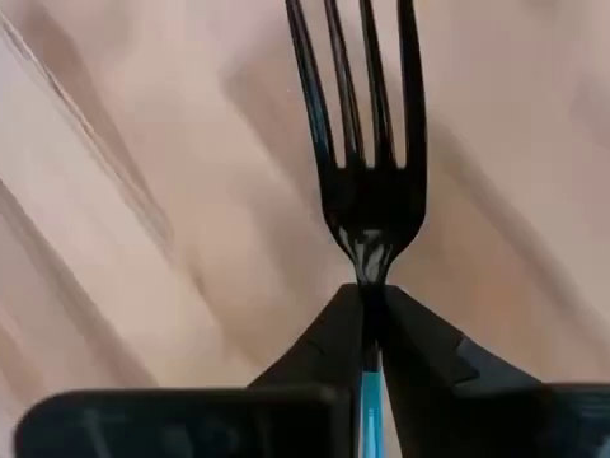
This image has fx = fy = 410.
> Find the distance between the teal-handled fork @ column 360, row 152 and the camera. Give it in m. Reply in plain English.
Roughly 0.106 m.
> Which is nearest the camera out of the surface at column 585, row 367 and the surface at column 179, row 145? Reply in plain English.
Should be the surface at column 585, row 367.
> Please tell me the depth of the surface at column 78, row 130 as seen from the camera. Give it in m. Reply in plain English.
About 0.142 m.
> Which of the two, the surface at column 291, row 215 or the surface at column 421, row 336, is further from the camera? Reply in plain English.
That's the surface at column 291, row 215.
